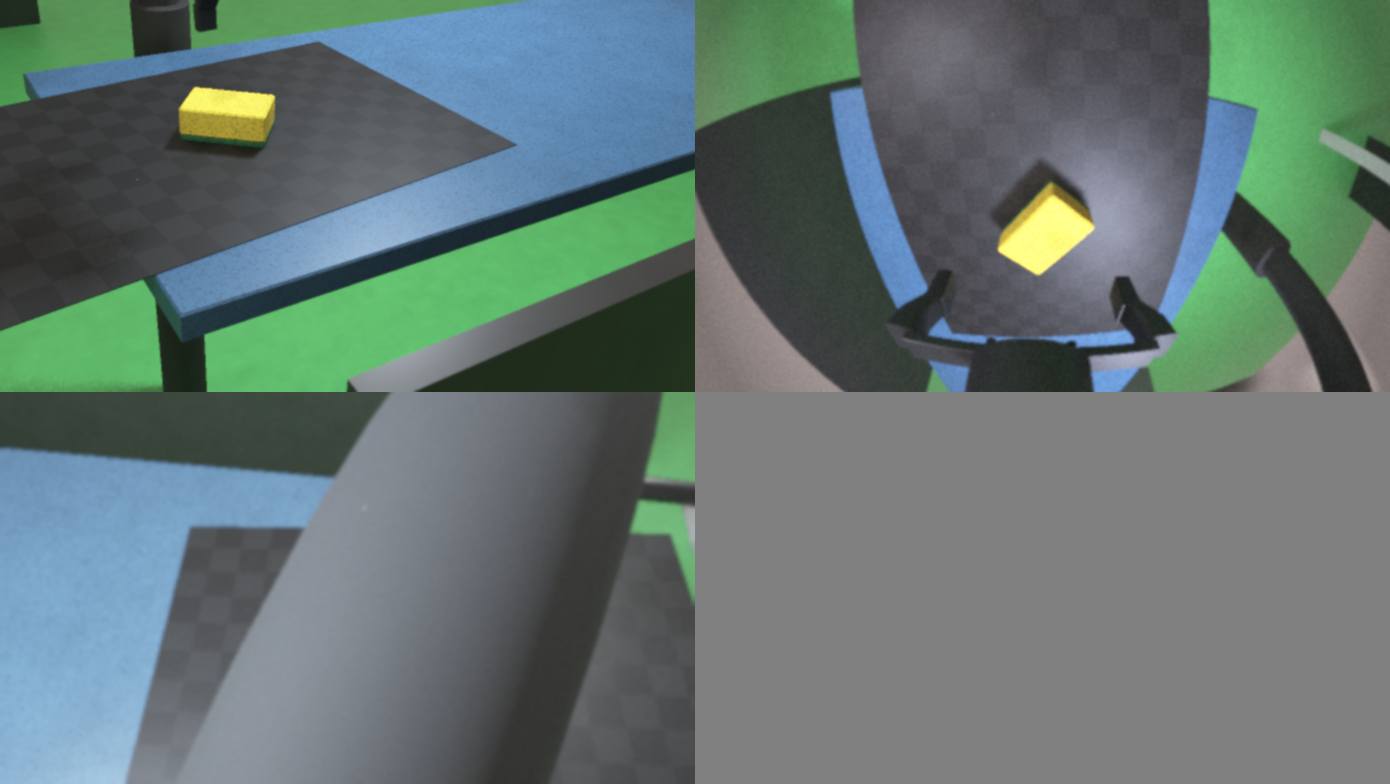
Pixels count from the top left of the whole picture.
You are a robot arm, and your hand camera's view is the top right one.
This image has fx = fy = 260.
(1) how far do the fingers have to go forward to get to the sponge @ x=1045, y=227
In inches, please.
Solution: 4.3 inches
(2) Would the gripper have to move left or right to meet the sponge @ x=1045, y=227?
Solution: right
